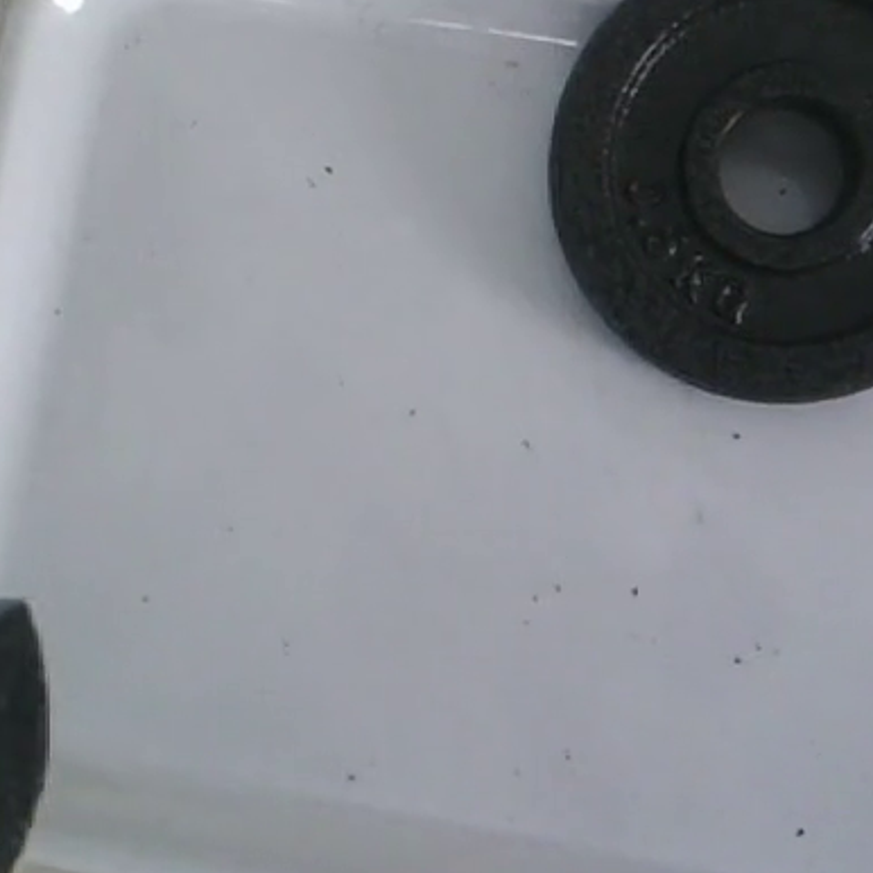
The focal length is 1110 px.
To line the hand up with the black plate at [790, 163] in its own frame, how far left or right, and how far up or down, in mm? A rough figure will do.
54 millimetres to the right, 35 millimetres up
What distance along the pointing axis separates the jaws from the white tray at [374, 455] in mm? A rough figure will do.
109 millimetres
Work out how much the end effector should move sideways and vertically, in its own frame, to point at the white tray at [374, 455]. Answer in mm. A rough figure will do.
29 millimetres to the left, 22 millimetres down
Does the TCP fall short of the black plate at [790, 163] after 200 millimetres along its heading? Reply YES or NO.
NO
